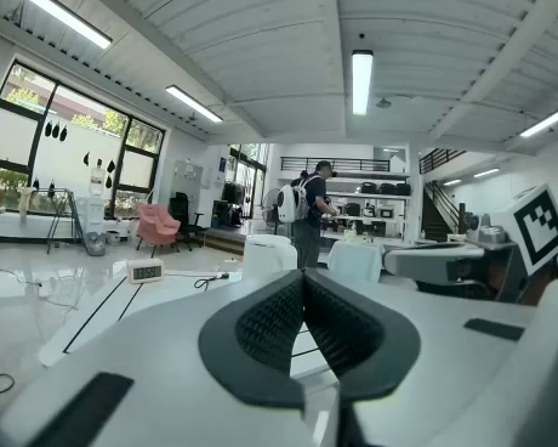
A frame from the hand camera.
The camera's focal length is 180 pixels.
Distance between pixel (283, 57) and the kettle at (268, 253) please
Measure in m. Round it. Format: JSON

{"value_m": 2.3}

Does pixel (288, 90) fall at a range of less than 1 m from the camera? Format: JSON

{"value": false}

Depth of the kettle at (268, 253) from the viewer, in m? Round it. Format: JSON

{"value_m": 0.5}

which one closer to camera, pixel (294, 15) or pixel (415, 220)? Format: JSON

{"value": "pixel (294, 15)"}

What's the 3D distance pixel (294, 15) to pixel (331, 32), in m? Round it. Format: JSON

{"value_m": 0.4}

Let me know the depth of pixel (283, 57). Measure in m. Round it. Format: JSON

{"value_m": 1.6}

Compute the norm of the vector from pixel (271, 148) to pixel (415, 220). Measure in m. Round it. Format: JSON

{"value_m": 4.3}

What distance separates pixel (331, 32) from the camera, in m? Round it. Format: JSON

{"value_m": 1.0}

